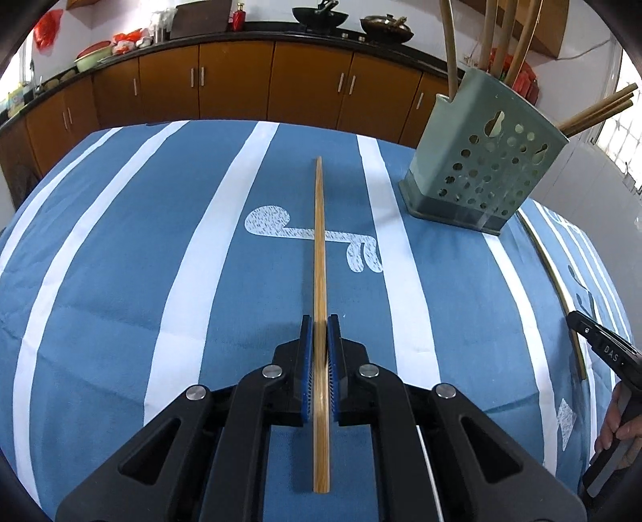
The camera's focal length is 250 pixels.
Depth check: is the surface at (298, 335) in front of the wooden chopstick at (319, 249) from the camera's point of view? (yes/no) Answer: Yes.
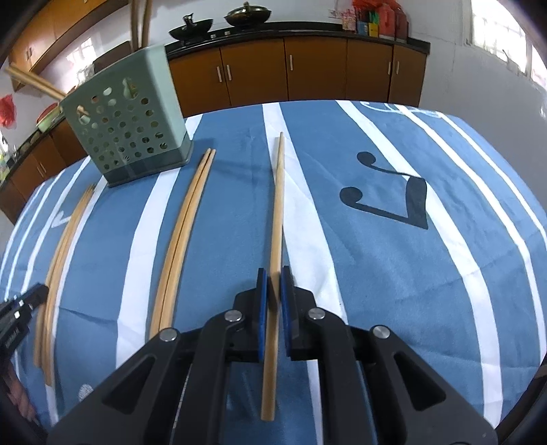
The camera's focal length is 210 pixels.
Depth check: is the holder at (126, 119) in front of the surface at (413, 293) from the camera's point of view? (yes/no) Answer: No.
